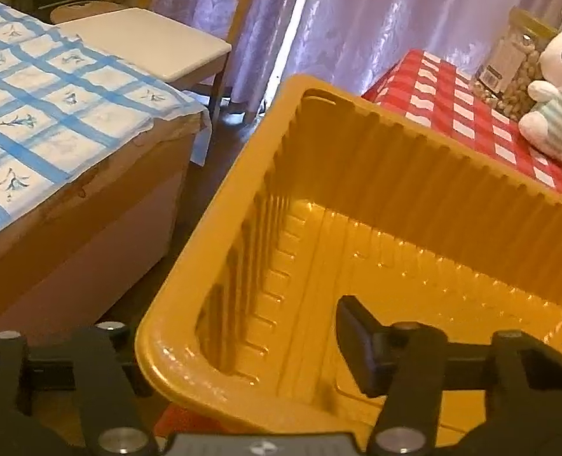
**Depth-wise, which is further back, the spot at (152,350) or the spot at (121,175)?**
The spot at (121,175).

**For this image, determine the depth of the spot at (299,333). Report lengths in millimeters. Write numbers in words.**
Two hundred eleven millimetres.

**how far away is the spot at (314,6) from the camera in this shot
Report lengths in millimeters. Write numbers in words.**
One thousand four hundred ninety-two millimetres.

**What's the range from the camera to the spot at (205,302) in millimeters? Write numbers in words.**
One hundred twenty-four millimetres.

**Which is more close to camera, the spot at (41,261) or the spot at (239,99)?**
The spot at (41,261).

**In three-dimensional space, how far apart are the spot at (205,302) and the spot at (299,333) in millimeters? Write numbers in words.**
Ninety-five millimetres.

